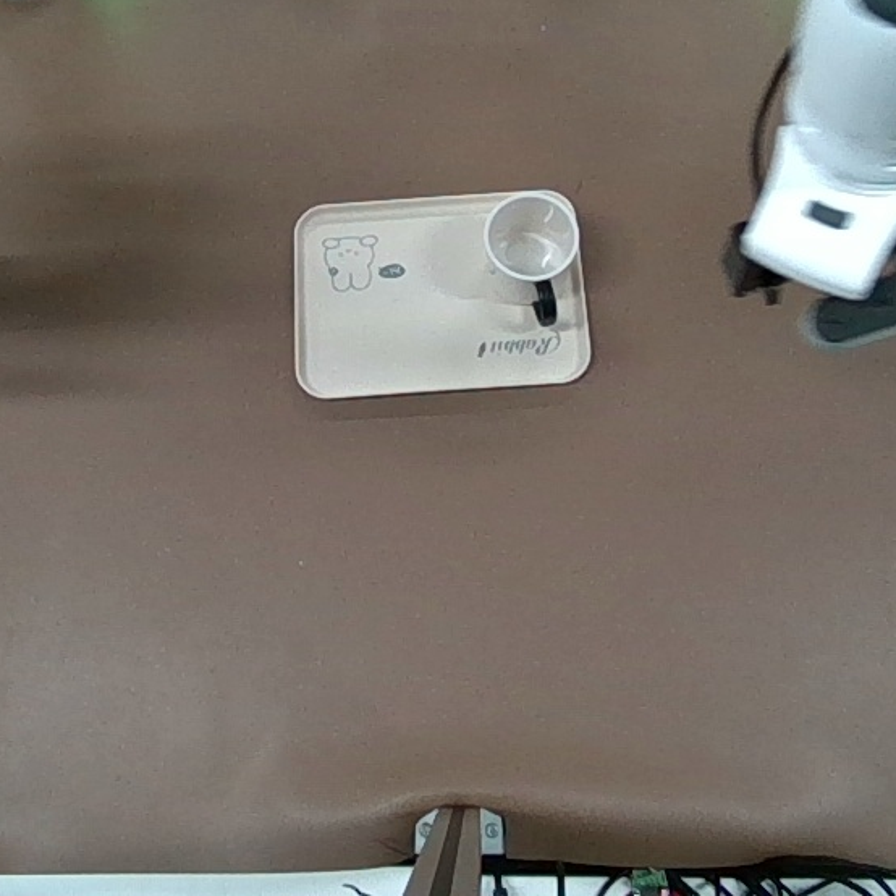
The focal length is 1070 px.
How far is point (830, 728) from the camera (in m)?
0.978
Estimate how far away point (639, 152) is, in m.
1.190
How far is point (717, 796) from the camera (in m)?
0.954
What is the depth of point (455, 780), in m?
0.946
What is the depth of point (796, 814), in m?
0.947
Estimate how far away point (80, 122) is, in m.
1.225
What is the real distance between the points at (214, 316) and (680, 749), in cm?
63.0
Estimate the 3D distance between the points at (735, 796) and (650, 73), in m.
0.761
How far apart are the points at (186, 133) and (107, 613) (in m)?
0.532
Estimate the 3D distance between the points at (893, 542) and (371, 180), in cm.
65.6
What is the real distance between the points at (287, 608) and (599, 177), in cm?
56.5
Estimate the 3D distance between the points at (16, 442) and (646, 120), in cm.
76.1
